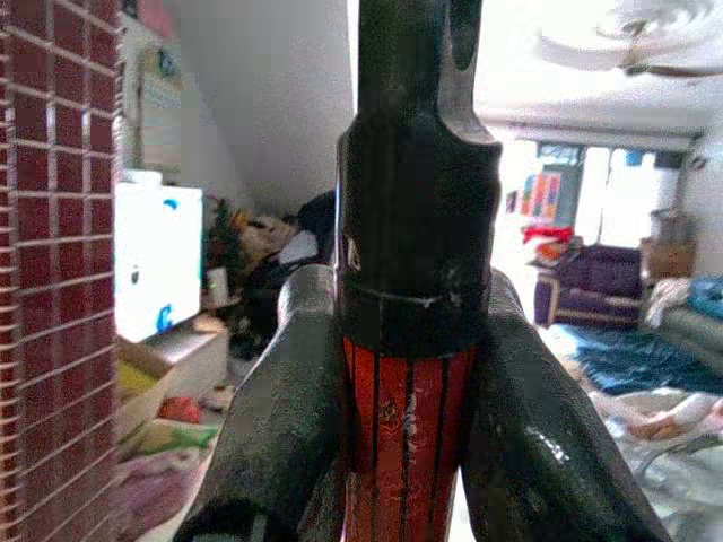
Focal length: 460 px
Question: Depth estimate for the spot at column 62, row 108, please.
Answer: roughly 19.4 inches

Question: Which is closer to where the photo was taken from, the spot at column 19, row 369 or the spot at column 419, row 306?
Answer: the spot at column 419, row 306

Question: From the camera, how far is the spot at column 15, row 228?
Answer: roughly 17.9 inches

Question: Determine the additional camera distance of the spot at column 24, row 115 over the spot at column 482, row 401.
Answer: roughly 15.1 inches

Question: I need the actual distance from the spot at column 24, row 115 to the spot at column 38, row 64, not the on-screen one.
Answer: roughly 2.1 inches

